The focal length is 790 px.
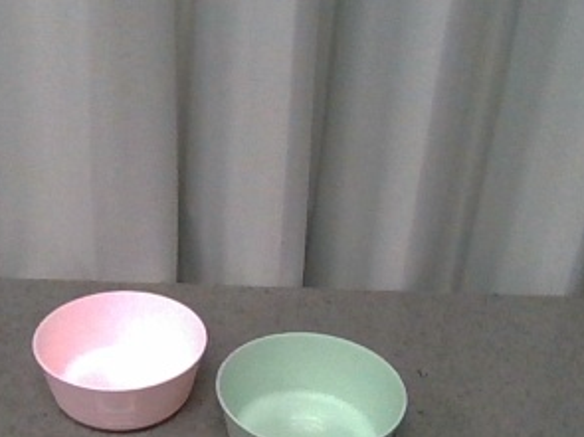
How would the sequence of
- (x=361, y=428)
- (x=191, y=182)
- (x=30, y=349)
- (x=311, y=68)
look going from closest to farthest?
(x=361, y=428) → (x=30, y=349) → (x=311, y=68) → (x=191, y=182)

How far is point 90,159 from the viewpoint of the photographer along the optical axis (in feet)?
2.083

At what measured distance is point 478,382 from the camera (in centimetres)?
59.4

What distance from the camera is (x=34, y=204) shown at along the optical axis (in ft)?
2.149

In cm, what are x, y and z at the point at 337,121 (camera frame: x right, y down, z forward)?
(3.6, -7.9, 67.7)

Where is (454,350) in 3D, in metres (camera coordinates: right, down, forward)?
(0.125, 0.104, 0.631)

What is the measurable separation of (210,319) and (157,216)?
3.90 inches

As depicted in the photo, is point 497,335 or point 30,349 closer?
point 30,349

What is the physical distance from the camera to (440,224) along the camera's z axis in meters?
0.724

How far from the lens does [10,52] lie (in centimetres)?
59.7

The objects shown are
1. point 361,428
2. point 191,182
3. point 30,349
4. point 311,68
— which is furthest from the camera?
point 191,182

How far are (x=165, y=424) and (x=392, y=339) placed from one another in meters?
0.208

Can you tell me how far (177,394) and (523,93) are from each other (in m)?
0.380

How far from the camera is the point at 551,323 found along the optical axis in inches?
26.79

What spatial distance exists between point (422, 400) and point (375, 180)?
0.683 feet

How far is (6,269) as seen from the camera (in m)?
0.688

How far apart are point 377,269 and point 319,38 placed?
0.711 ft

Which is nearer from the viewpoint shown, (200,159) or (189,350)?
(189,350)

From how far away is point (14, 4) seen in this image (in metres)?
0.581

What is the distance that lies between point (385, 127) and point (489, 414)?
248 millimetres

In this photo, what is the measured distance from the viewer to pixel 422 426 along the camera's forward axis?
21.30 inches

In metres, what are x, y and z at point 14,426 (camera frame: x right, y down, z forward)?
(-0.186, 0.140, 0.503)
